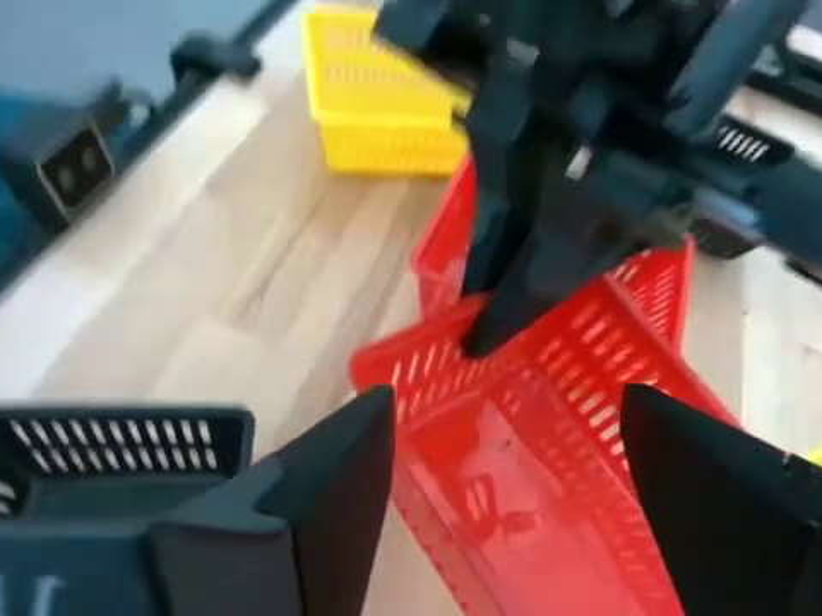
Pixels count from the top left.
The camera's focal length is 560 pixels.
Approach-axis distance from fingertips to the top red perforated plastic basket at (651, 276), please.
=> The axial distance from the jaws to the top red perforated plastic basket at (651, 276) is 0.252 m.
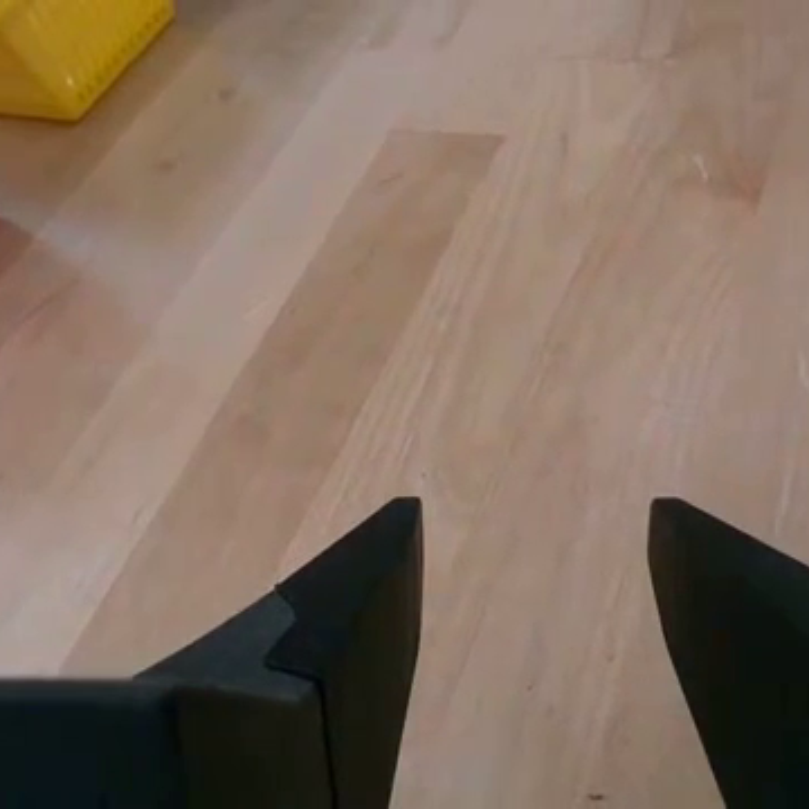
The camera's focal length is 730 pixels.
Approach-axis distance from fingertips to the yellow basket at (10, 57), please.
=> The axial distance from the jaws to the yellow basket at (10, 57) is 0.250 m.
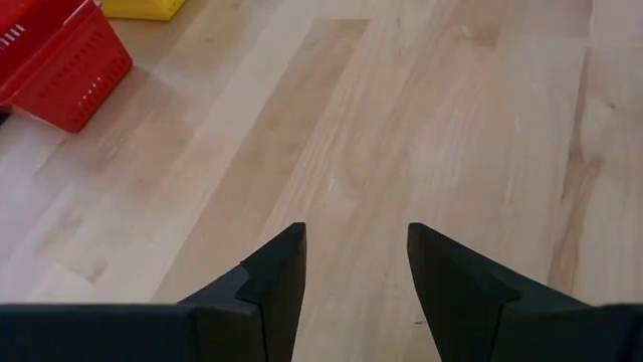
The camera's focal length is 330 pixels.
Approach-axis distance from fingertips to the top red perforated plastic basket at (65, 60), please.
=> The axial distance from the jaws to the top red perforated plastic basket at (65, 60) is 0.178 m.
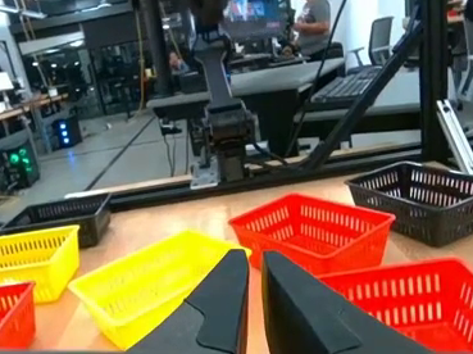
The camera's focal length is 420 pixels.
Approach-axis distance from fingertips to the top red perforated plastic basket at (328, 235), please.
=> The axial distance from the jaws to the top red perforated plastic basket at (328, 235) is 0.363 m.
